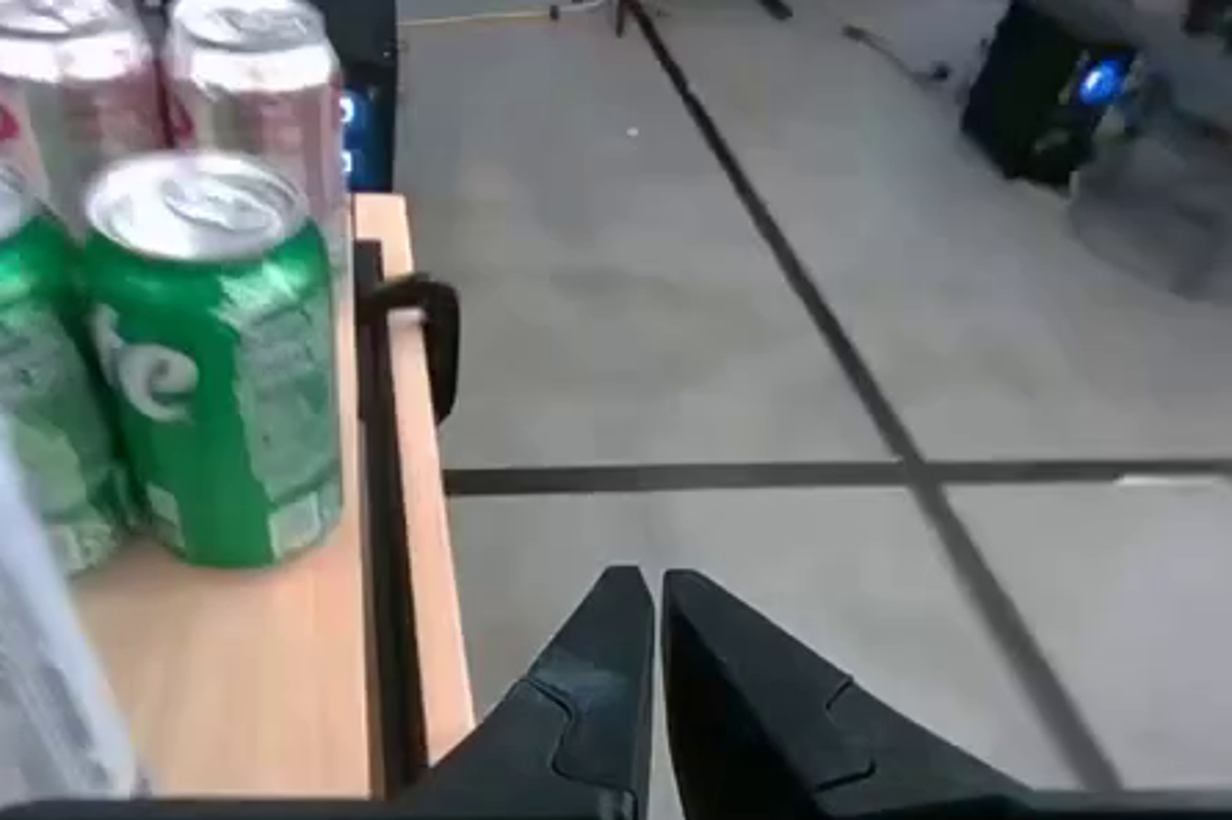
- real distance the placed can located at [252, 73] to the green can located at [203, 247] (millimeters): 128
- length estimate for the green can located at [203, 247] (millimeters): 123
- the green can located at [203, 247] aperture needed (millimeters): 58
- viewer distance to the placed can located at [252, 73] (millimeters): 318
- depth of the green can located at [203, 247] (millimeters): 225
